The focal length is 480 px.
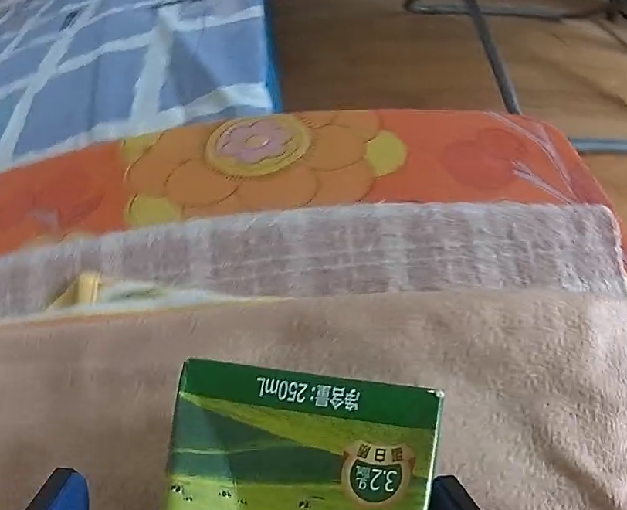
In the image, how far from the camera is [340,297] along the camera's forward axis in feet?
0.572

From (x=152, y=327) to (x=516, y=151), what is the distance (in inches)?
9.46

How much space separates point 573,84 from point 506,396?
104.1 cm

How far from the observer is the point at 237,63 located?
0.378 m

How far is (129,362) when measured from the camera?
0.164 metres

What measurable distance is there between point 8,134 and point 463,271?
416mm

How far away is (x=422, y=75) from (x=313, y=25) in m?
0.376

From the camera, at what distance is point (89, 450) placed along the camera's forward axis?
0.143 metres

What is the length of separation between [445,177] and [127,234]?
6.80 inches

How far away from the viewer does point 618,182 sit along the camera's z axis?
0.706 metres

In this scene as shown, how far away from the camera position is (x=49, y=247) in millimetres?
208

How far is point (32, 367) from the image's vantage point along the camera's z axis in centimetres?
16.6

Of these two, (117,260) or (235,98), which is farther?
(235,98)

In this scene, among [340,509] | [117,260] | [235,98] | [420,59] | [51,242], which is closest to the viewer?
[340,509]

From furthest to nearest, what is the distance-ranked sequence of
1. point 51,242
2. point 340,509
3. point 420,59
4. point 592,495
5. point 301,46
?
point 301,46 > point 420,59 > point 51,242 > point 592,495 > point 340,509

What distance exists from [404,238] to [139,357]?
0.117 m

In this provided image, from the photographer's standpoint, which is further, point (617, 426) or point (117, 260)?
point (117, 260)

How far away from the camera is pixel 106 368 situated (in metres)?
0.163

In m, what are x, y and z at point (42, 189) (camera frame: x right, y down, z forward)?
(-0.174, -0.050, 0.276)

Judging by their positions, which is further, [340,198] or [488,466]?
[340,198]

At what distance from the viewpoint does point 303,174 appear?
0.265 m

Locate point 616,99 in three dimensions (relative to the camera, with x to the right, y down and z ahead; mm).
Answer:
(695, -386, 891)

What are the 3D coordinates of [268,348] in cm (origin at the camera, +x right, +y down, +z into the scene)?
(-1.6, 3.2, 16.3)
